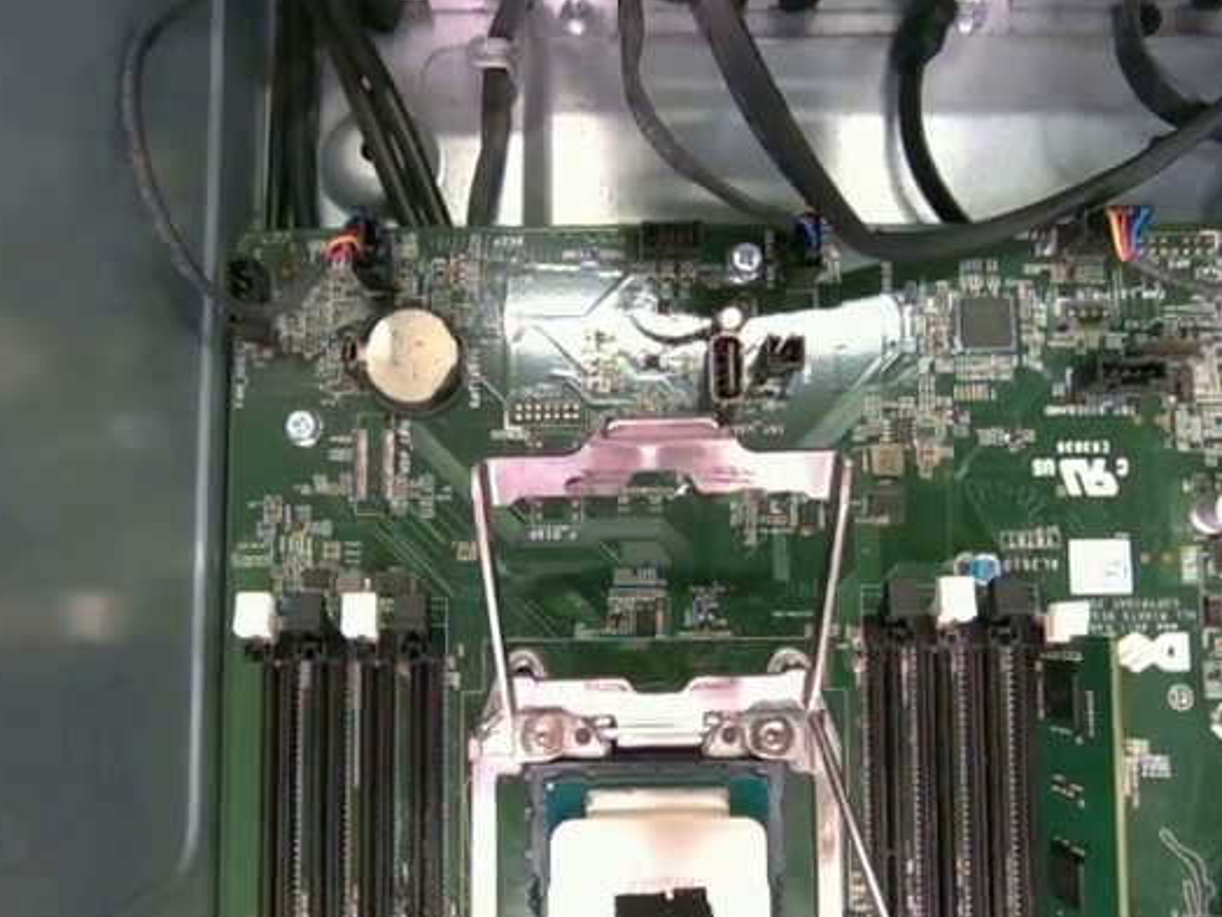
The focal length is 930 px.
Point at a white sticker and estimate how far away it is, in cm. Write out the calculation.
Position in the image: (1097, 558)
Endpoints: (1069, 567), (1132, 567)
Span in pixels = 1132 − 1069 = 63 px
Real span ≈ 1.4 cm
Depth = focal length × real span ÷ span in pixels = 930 × 1.4 ÷ 63 = 20.7 cm
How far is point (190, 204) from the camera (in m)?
0.185
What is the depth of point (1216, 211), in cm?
21.2
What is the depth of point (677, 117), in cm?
21.6
